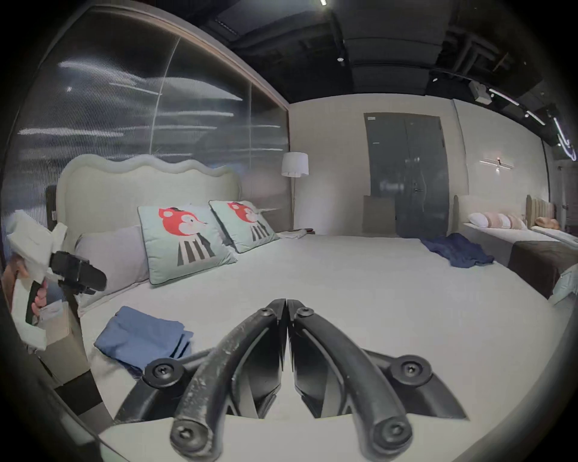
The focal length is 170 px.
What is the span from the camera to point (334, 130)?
2584 millimetres

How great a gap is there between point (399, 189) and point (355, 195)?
77.4cm

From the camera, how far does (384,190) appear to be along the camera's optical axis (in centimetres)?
245.5

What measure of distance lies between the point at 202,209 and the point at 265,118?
2.030 m

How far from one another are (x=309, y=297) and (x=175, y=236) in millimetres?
589

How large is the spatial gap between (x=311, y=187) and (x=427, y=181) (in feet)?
6.665

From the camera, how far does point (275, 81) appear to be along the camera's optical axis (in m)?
2.794

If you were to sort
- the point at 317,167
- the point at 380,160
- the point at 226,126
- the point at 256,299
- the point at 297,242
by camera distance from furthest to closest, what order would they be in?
the point at 317,167
the point at 380,160
the point at 226,126
the point at 297,242
the point at 256,299

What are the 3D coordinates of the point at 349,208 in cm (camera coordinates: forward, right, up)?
(272.6, 100.9, 38.5)

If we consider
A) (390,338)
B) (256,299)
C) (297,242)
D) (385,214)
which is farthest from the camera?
(385,214)

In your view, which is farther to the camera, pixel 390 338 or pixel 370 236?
pixel 370 236

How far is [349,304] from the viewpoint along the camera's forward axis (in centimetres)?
41.9

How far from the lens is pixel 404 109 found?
199.2 centimetres

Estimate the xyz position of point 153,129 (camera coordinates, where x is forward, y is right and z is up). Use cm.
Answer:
(80.6, -94.1, 71.2)

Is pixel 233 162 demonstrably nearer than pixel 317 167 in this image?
Yes

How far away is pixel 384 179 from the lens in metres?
2.424

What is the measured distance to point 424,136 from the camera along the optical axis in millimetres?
1966

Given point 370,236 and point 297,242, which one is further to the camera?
point 370,236

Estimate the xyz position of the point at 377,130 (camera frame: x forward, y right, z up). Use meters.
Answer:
(2.294, 1.487, 1.696)

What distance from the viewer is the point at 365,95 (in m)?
2.209

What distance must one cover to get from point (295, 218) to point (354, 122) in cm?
204.8

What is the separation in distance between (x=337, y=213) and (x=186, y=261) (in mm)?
2566

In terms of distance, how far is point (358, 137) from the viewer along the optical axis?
8.035 ft
